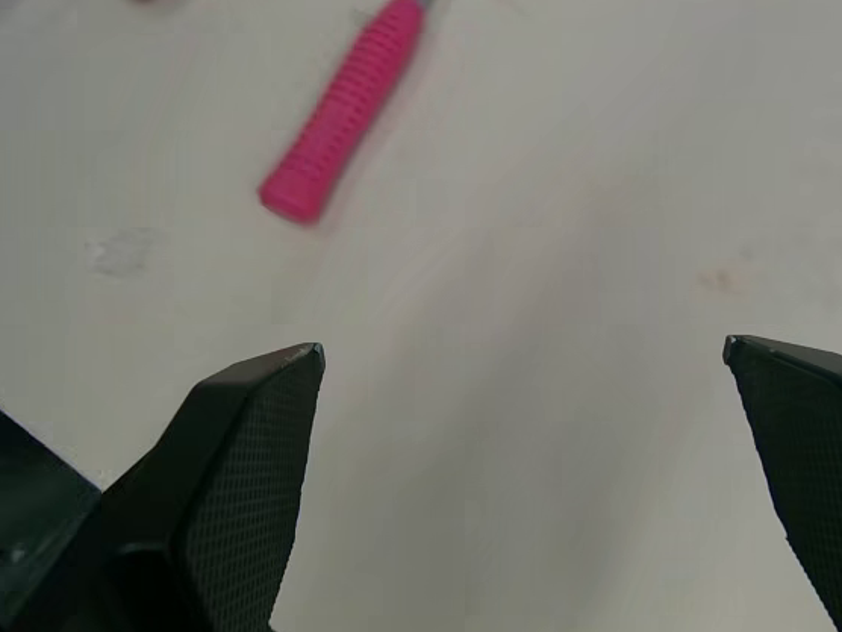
The depth of the pink handle at x=299, y=187 is 221 millimetres.
Side to side, the width of the pink handle at x=299, y=187 is about 20 millimetres.
